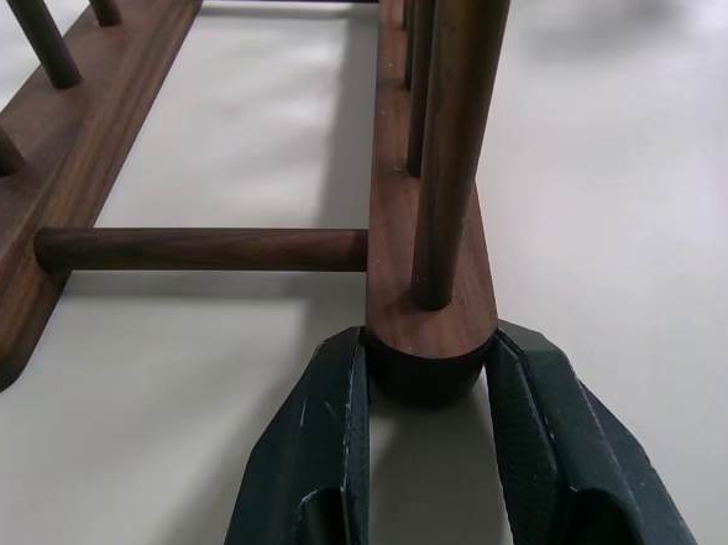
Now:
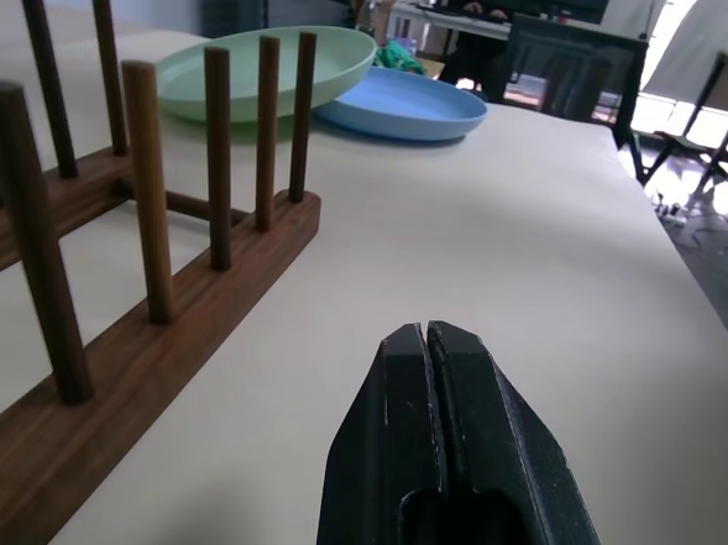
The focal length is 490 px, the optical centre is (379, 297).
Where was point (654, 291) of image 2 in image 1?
out of view
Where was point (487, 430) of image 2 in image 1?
on the gripper
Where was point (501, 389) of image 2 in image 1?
on the gripper
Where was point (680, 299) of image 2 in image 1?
out of view
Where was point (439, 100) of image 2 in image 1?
out of view
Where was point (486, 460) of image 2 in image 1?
on the gripper
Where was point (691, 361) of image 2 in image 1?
out of view
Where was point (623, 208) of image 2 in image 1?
out of view
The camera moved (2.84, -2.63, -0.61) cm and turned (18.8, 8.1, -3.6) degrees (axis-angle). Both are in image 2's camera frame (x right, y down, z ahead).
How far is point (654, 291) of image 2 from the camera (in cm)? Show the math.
Same point in image 1: out of view, so can't triangulate
Estimated depth ≈ 31.1 cm
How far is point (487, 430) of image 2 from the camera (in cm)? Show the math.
Same point in image 1: it moves with the camera, so can't triangulate
Estimated depth ≈ 6.5 cm
